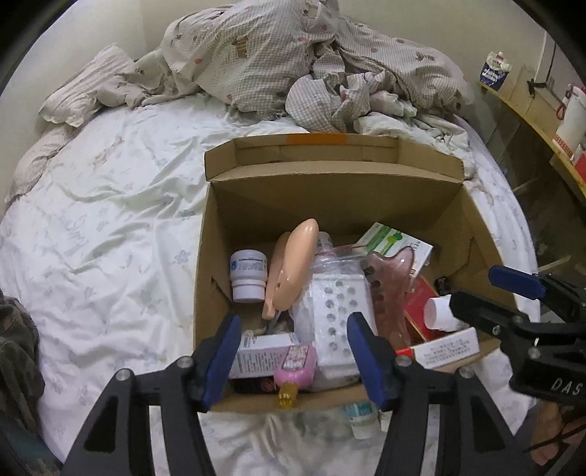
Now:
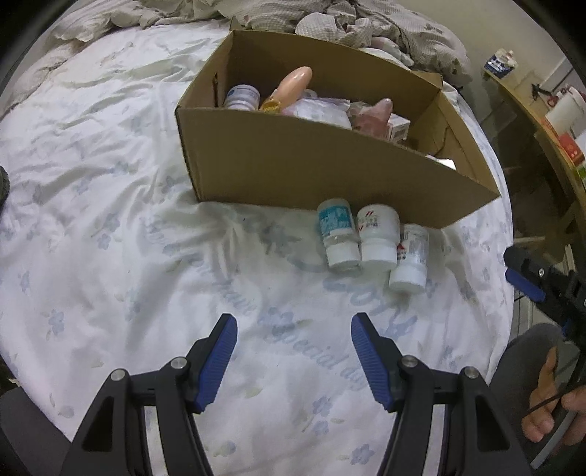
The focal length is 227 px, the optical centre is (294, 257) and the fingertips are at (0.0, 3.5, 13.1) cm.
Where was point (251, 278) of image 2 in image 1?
[292, 456]
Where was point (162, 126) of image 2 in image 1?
[174, 319]
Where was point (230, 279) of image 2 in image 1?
[276, 456]
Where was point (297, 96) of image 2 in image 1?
[307, 269]
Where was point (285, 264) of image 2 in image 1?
[318, 441]
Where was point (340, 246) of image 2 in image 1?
[363, 429]
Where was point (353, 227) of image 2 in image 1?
[374, 412]
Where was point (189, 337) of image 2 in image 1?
out of view
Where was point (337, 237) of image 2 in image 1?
[360, 421]
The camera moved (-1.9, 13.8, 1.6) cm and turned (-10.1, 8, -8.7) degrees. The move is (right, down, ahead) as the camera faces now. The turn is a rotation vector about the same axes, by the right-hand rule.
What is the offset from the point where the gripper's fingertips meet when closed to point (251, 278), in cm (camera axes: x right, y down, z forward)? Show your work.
Match in image 1: (292, 456)
Lens distortion: too large to triangulate
Estimated depth ~ 16.4 cm
Right of the camera = (x - centre x) * depth / focal length = (251 - 294) * 16.4 / 227 = -3.1 cm
Down from the camera = (y - centre y) * depth / focal length = (278 - 257) * 16.4 / 227 = 1.5 cm
Offset = (right, down, depth) - fingertips = (-3.1, 1.5, 16.4) - (0.0, 3.5, 13.1) = (-3.1, -2.0, 3.3) cm
Between the fingers? no
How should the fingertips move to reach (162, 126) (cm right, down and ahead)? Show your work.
Match in image 1: (174, 319)
Lens distortion: too large to triangulate
Estimated depth ~ 18.2 cm
Right of the camera ~ -14.2 cm
Down from the camera ~ -14.0 cm
Offset = (right, down, depth) - fingertips = (-14.2, -14.0, 18.2) - (0.0, 3.5, 13.1) = (-14.2, -17.5, 5.1) cm
Between the fingers? no
